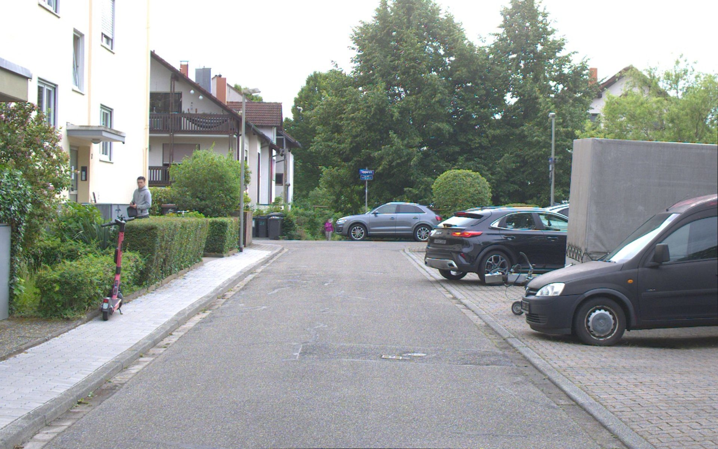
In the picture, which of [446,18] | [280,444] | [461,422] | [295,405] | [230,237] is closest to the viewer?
[280,444]

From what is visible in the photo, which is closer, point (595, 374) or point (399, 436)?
point (399, 436)

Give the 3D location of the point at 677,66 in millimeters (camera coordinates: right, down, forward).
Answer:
(10937, -5197, 43694)

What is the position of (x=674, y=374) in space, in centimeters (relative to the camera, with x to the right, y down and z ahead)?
(290, 140, 1169)

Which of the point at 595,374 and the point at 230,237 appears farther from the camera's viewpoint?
the point at 230,237

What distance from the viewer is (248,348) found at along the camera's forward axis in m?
13.5

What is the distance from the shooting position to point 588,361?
41.9ft

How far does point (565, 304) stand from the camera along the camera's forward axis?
14410 mm

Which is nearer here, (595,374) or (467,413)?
(467,413)

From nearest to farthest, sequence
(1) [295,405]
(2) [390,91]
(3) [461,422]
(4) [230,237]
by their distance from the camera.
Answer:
(3) [461,422], (1) [295,405], (4) [230,237], (2) [390,91]

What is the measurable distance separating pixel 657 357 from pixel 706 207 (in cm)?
221

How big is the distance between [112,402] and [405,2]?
154 feet

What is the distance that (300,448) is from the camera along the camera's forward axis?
7754mm

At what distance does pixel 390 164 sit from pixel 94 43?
2539 cm

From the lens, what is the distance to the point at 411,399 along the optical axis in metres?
9.92

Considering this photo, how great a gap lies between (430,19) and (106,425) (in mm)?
47552

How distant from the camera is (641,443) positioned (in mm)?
8246

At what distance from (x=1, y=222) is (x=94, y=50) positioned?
1615 centimetres

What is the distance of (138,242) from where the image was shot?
64.6ft

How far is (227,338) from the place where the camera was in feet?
47.1

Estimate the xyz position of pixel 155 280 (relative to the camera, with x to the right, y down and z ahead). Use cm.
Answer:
(-310, 93, 1973)

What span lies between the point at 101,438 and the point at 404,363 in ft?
14.7

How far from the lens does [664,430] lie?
28.5ft
